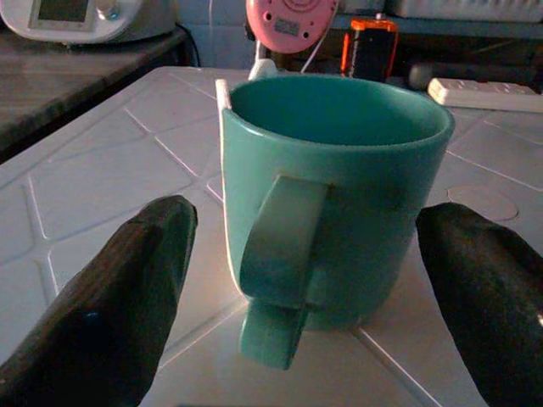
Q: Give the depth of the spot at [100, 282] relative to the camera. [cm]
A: Maybe 6.1 centimetres.
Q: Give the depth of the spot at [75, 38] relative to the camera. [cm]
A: Maybe 59.3 centimetres.
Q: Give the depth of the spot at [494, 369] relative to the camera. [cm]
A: Maybe 6.6 centimetres.
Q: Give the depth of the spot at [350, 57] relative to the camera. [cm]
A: Maybe 48.9 centimetres.
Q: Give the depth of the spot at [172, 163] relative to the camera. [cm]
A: Maybe 27.8 centimetres.
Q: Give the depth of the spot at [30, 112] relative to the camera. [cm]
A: Maybe 35.8 centimetres.
